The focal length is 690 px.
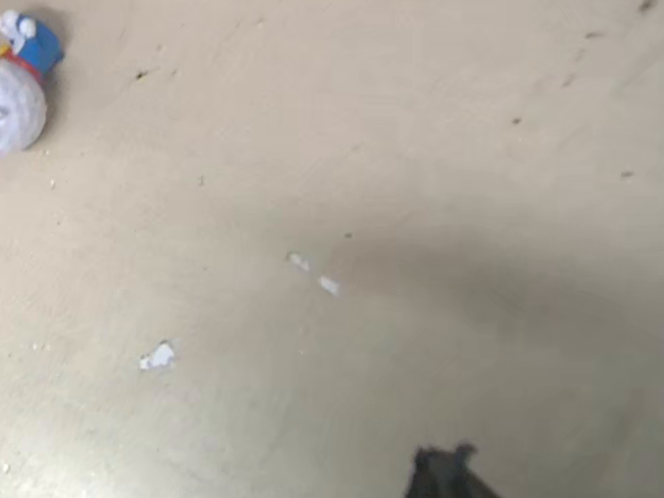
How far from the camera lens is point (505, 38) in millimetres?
200

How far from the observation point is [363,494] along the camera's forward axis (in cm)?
19.1

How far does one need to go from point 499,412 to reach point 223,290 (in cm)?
7.0

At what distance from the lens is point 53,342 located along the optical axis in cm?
20.7

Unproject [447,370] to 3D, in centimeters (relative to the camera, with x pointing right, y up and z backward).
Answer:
(2.4, -2.6, -19.2)

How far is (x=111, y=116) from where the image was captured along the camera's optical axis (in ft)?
0.704

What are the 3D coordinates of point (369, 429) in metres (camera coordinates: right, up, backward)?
(0.006, -0.040, -0.193)

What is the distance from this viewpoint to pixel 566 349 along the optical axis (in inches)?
7.47

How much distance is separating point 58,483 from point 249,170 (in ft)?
0.333

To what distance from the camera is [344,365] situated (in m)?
0.195

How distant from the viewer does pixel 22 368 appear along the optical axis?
0.207 metres

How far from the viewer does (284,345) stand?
198mm

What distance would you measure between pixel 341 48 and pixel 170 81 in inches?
2.07

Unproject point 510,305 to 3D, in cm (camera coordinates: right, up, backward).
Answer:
(3.8, -1.1, -19.2)

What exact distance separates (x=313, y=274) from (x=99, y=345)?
0.066m

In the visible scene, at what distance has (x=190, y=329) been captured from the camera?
20.2 centimetres

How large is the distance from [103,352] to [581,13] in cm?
15.4

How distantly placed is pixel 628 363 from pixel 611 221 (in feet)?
0.096
